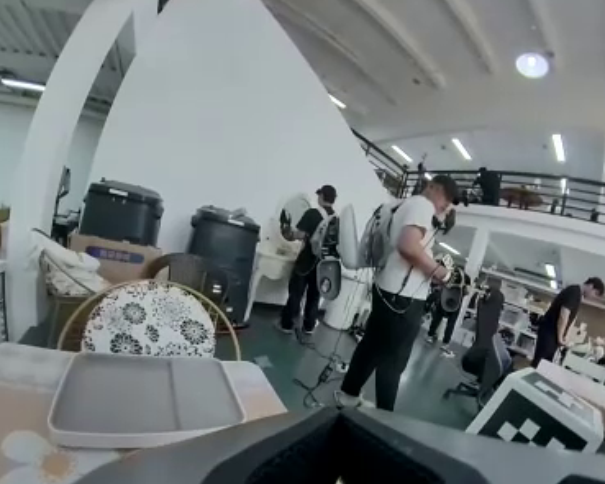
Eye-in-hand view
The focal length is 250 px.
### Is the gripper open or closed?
It's hard to tell, because only a dark part of the device shows at the bottom edge and no jaws can be made out clearly.

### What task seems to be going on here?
People wearing backpacks seem to be working with handheld equipment, but the exact task isn't clear.

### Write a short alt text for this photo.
A wide-angle view of a busy indoor workspace with people standing around, a patterned chair and a table in the foreground.

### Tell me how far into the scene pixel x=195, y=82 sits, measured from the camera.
approx. 2.23 meters

